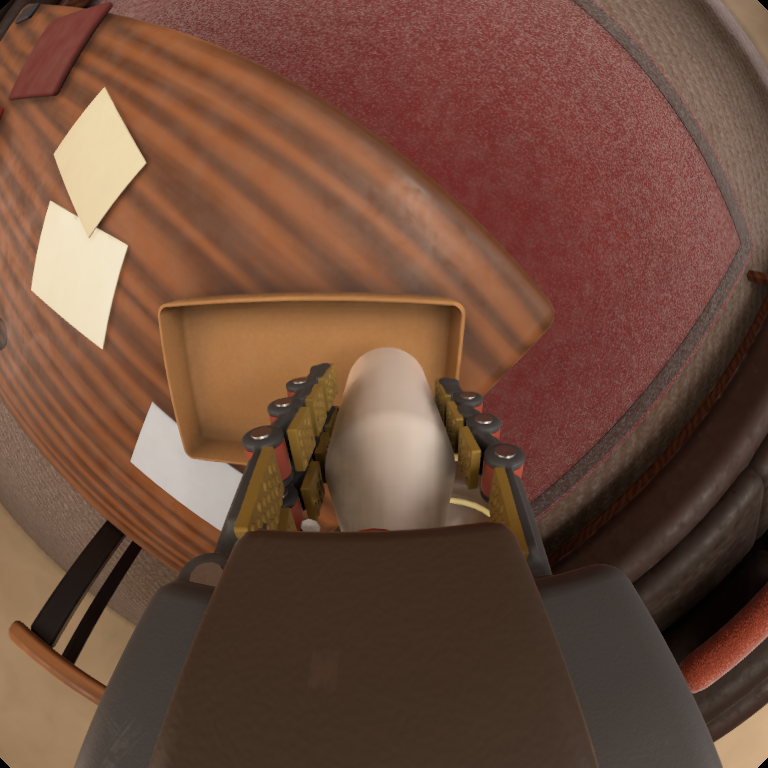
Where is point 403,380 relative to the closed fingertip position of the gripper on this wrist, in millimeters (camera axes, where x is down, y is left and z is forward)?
(-16, -9, 4)

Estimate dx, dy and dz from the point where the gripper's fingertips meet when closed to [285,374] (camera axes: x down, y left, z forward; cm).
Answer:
(-2.4, 10.8, 17.0)

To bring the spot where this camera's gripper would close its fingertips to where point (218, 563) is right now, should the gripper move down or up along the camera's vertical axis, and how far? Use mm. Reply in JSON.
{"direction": "down", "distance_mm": 22}

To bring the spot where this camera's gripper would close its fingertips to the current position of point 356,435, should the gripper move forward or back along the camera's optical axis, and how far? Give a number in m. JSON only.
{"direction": "back", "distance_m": 0.042}

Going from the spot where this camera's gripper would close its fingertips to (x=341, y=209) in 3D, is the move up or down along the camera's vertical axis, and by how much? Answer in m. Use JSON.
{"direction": "up", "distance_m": 0.184}

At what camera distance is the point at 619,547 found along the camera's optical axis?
2.189 feet

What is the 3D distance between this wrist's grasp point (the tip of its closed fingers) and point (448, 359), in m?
0.17

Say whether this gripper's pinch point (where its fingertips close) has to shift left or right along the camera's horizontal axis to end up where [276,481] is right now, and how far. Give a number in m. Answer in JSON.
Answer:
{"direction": "left", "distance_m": 0.035}

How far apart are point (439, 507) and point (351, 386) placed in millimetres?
98

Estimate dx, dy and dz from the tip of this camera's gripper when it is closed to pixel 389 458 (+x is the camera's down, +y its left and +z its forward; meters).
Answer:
(0.012, 0.000, -0.055)

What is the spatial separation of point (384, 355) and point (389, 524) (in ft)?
0.46

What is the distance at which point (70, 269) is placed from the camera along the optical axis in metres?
0.28

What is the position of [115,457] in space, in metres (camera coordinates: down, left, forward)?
(0.120, 0.438, 0.390)

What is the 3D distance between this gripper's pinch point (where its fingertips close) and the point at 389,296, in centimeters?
14.2

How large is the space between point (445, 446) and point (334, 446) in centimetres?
4.6

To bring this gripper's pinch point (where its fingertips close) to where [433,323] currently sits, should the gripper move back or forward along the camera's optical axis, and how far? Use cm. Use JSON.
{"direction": "forward", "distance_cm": 15.2}

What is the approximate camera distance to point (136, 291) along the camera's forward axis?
301 millimetres

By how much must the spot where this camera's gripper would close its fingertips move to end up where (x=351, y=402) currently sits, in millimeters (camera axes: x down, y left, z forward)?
(-5, 18, -9)

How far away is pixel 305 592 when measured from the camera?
0.079ft

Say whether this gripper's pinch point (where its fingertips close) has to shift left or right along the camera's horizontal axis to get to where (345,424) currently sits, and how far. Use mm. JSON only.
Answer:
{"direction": "left", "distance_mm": 18}
